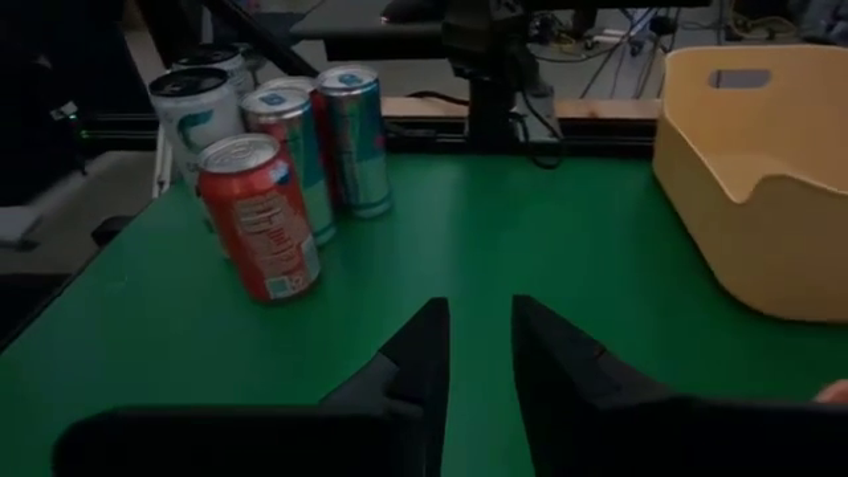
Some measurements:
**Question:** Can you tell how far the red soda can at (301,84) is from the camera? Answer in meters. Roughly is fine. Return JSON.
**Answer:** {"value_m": 0.37}

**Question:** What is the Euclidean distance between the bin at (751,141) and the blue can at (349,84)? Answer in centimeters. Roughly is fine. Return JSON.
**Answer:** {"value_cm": 44}

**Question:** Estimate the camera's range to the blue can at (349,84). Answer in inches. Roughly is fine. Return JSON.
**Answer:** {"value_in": 14}

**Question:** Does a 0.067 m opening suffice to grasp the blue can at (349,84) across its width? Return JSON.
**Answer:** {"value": true}

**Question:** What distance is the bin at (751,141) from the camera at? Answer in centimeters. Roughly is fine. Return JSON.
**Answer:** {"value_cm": 48}

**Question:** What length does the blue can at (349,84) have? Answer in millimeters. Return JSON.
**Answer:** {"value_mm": 139}

